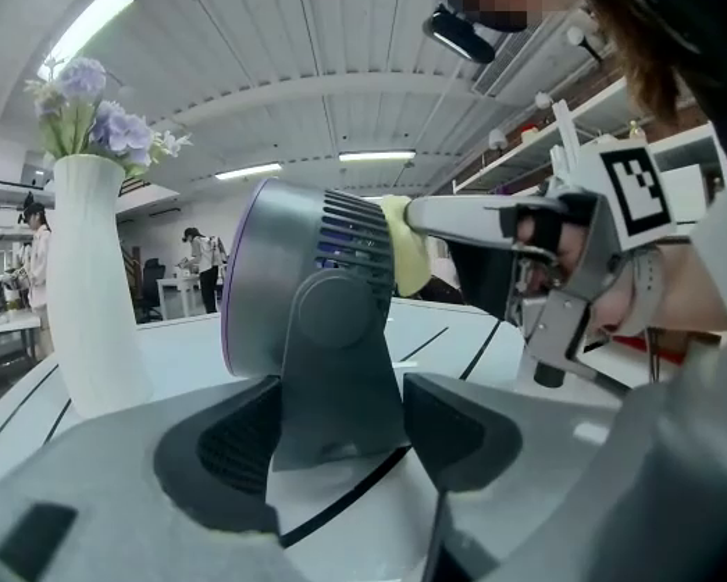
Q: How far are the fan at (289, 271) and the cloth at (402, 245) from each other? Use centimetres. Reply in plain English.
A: The fan at (289, 271) and the cloth at (402, 245) are 9.2cm apart.
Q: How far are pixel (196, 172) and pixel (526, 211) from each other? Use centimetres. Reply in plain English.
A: Pixel (196, 172) and pixel (526, 211) are 486.6cm apart.
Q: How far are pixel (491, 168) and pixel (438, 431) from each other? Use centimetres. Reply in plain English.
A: Pixel (491, 168) and pixel (438, 431) are 279.0cm apart.
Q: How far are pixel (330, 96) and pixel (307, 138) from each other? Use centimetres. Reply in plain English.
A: Pixel (330, 96) and pixel (307, 138) are 98.9cm apart.
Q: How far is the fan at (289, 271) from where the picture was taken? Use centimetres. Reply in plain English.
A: The fan at (289, 271) appears at a camera distance of 8.8cm.
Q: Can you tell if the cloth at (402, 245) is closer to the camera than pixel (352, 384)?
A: nope
